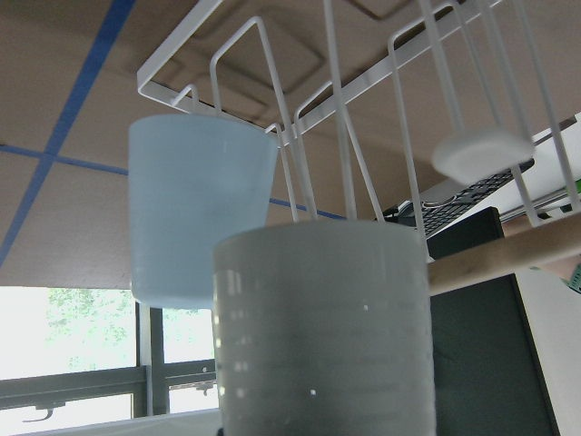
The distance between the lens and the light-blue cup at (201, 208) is 18.1 centimeters.
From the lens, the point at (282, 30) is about 25.7 centimeters away.
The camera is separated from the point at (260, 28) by 22.9 centimeters.
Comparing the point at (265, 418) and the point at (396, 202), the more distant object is the point at (396, 202).
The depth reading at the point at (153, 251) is 18.1 centimeters.
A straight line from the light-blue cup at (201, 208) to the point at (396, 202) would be 40.8 centimeters long.
